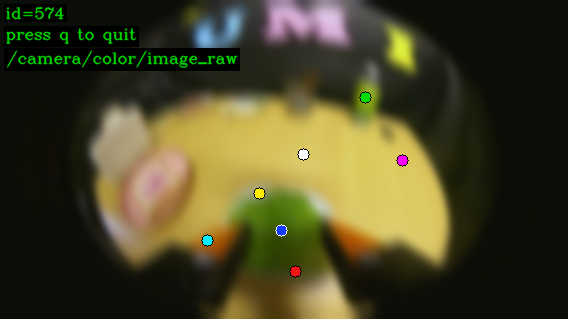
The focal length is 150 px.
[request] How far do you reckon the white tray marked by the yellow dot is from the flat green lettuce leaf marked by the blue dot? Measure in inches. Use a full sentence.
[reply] The flat green lettuce leaf marked by the blue dot lies at a distance from the white tray marked by the yellow dot of about 2.7 inches.
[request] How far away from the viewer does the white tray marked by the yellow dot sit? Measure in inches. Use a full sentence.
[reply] As far as I can tell, the white tray marked by the yellow dot is 7.7 inches from the camera.
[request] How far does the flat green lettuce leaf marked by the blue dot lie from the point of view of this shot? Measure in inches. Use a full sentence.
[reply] In this image, the depth of the flat green lettuce leaf marked by the blue dot is roughly 5.8 inches.
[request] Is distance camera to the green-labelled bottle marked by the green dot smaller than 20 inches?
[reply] Yes.
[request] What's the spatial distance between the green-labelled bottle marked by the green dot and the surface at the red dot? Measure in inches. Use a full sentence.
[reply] The straight-line distance between the green-labelled bottle marked by the green dot and the surface at the red dot is 17.2 inches.
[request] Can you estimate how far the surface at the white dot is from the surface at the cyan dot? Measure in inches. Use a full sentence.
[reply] The segment joining the surface at the cyan dot and the surface at the white dot has a length of 9.1 inches.
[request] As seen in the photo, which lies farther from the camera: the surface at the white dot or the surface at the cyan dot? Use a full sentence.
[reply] Of the surface at the white dot and the surface at the cyan dot, the one farther from the camera is the surface at the white dot.
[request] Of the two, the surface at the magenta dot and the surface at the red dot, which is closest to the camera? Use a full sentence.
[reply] Between the surface at the red dot and the surface at the magenta dot, the nearer to the camera turns out to be the surface at the red dot.
